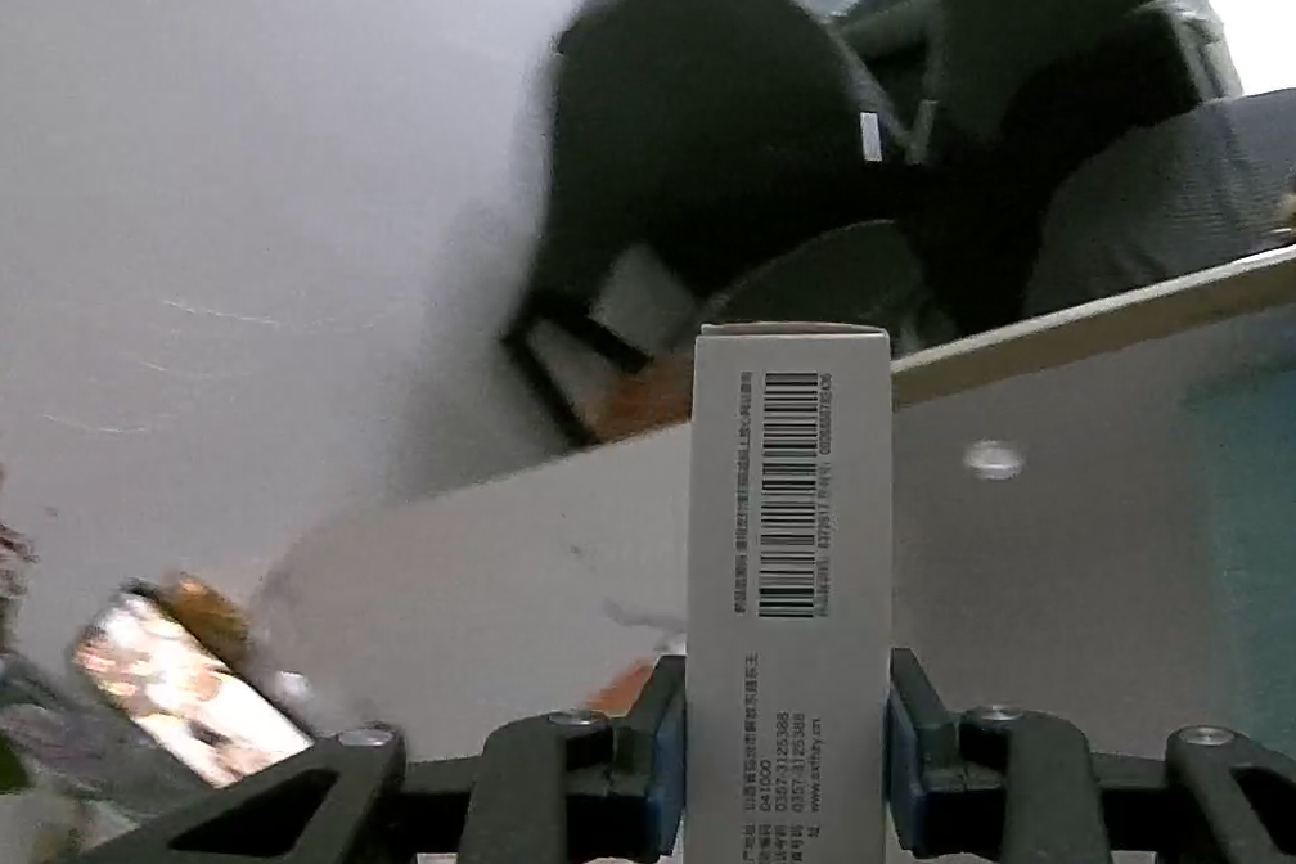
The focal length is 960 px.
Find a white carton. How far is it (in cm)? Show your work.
Location: (793, 401)
Edges: (689, 627), (890, 630)
Size in the image = sqrt((890 - 689)^2 + (630 - 627)^2) = 201 px
True size: about 2.6 cm
Distance from the camera = focal length * true size / size in the image = 960 * 2.6 / 201 = 12.4 cm
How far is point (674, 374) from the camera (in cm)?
115.9
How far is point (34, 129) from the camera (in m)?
0.64
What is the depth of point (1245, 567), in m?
0.22
